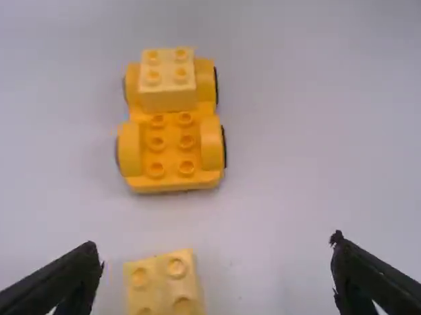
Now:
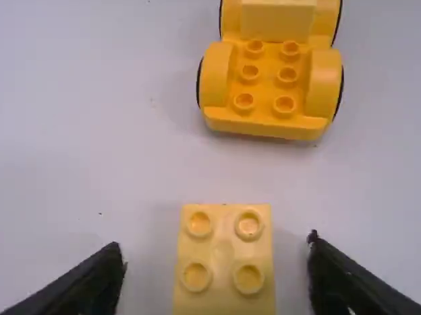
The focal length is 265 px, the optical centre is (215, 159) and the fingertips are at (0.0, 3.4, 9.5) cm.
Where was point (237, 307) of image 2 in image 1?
out of view
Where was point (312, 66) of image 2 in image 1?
[201, 134]
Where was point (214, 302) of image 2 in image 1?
out of view
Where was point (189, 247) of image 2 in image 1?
[135, 297]
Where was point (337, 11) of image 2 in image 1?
[213, 83]
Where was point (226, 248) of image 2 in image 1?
[162, 290]
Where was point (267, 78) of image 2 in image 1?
[171, 145]
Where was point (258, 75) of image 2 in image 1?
[164, 144]
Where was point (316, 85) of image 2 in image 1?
[205, 149]
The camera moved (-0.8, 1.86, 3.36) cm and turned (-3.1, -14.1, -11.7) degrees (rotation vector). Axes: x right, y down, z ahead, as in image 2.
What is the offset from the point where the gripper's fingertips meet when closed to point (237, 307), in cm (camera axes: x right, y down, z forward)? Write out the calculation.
In image 1: out of view, so can't triangulate
Estimated depth ~ 7.9 cm
Right of the camera = (x - centre x) * depth / focal length = (237 - 215) * 7.9 / 265 = 0.7 cm
Down from the camera = (y - centre y) * depth / focal length = (307 - 159) * 7.9 / 265 = 4.4 cm
Offset = (right, down, depth) - fingertips = (0.7, 4.4, 7.9) - (0.0, 3.4, 9.5) = (0.7, 1.0, -1.6) cm
Between the fingers? yes
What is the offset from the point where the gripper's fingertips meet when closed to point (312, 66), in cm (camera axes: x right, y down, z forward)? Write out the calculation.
In image 1: (201, 134)
Lens distortion: small
Corrected for the turn = (201, 134) rotated by (3.1, 14.1, 11.7) degrees = (274, 123)
Shift in y = 123 - 66 = 57 px
Pixels from centre = 123 - 159 = -36 px
Depth = (focal length * move down - pixels from centre * move ahead) / shift = (265 * 1.86 - (-36) * 3.36) / 57 = (492.9 - (-120.96)) / 57 = 613.86 / 57 = 10.8 cm
Right of the camera = (x - centre x) * depth / focal length = (312 - 215) * 10.8 / 265 = 4.0 cm
Down from the camera = (y - centre y) * depth / focal length = (66 - 159) * 10.8 / 265 = -3.8 cm
Offset = (right, down, depth) - fingertips = (4.0, -3.8, 10.8) - (0.0, 3.4, 9.5) = (4.0, -7.2, 1.3) cm
Between the fingers? no
